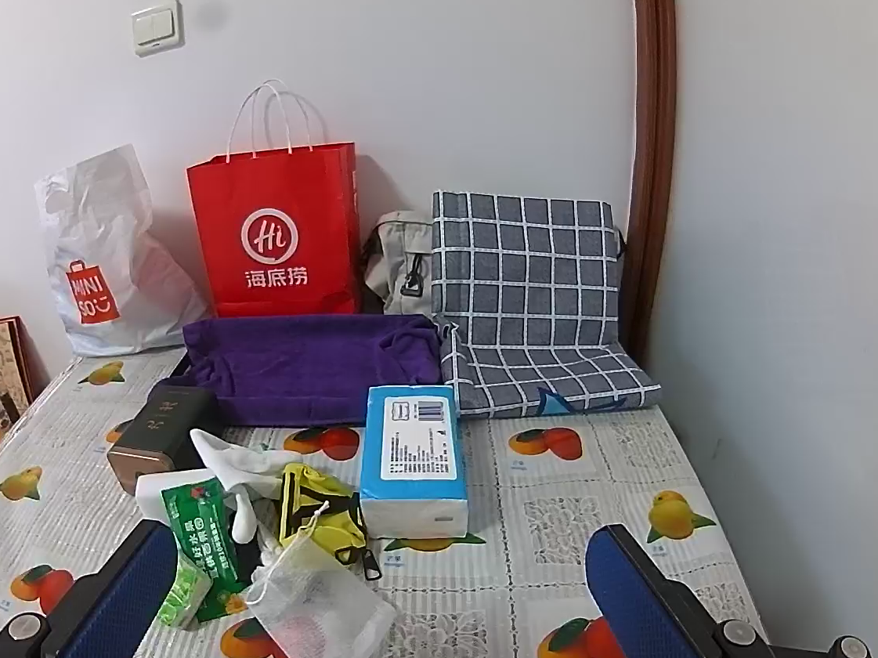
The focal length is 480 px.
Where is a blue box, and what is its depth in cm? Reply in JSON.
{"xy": [413, 489], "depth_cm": 39.0}
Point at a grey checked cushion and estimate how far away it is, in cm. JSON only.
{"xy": [526, 272], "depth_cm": 62.2}
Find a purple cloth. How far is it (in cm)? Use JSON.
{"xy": [308, 368], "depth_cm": 64.5}
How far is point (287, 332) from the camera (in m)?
0.706
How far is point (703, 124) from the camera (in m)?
0.520
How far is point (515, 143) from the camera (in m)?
0.690
